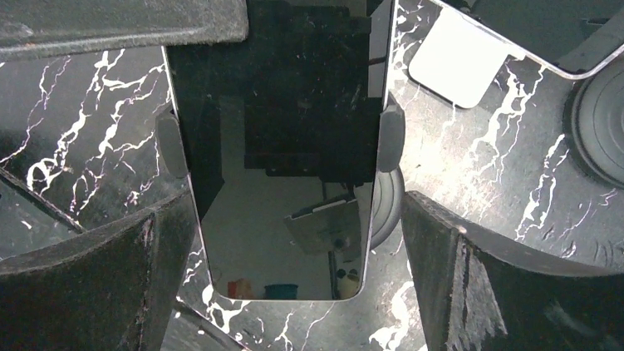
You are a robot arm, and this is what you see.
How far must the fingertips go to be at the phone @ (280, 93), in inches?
2.0in
